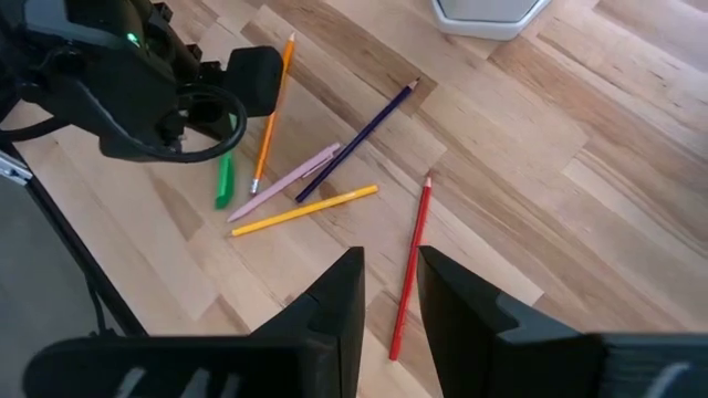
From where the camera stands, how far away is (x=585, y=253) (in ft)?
0.977

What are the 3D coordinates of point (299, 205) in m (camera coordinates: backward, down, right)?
(-0.366, 0.006, -0.062)

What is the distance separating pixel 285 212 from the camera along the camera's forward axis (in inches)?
14.42

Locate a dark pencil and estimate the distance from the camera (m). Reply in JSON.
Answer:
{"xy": [356, 138], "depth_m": 0.358}

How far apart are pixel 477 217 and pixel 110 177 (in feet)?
1.400

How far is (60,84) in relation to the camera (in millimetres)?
175

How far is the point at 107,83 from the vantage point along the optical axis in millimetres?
181

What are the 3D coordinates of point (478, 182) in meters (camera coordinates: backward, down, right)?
(-0.327, -0.015, 0.108)

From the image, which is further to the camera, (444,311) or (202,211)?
(202,211)

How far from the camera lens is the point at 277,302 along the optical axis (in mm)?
356

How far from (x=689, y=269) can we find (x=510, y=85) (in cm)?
20.7

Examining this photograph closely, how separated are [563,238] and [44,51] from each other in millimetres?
365

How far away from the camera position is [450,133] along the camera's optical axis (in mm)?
339

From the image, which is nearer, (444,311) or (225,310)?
(444,311)

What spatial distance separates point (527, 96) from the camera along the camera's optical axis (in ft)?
1.075

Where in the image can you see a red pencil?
(409, 269)

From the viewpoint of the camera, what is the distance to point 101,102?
18.6 centimetres

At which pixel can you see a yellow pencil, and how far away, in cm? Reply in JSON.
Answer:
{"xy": [304, 209], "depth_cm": 36.1}

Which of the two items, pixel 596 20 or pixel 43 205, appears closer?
pixel 596 20

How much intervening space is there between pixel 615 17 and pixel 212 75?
1.151 ft
